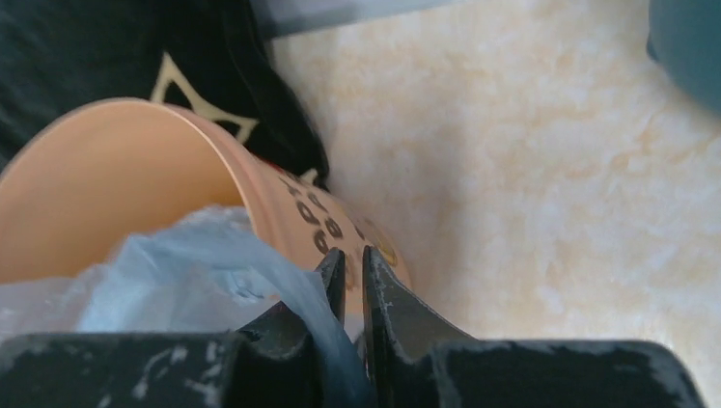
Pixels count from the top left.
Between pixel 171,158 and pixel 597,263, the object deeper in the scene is pixel 597,263.
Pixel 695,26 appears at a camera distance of 24.9 cm.
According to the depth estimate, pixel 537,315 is 34.1 cm from the camera.
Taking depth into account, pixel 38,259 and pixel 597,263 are 40.4 cm apart.
